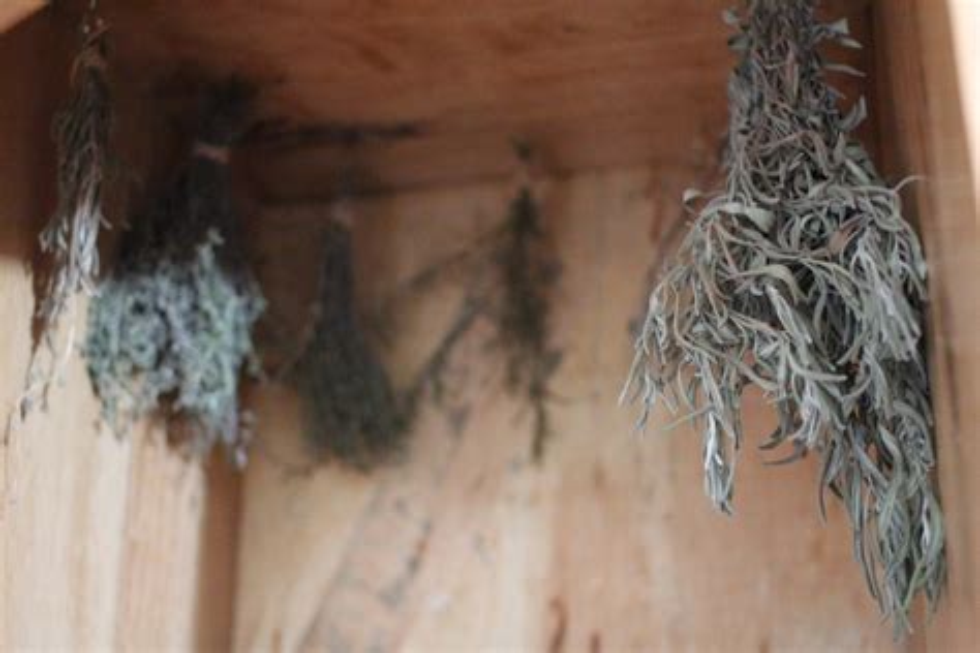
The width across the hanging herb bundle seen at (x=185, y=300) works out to 0.12m.
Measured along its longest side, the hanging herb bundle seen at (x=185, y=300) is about 0.26m.
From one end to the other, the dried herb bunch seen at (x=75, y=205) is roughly 0.28m.
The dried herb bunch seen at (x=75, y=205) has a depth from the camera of 1.37m.
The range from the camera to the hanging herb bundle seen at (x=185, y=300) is 1.51m.
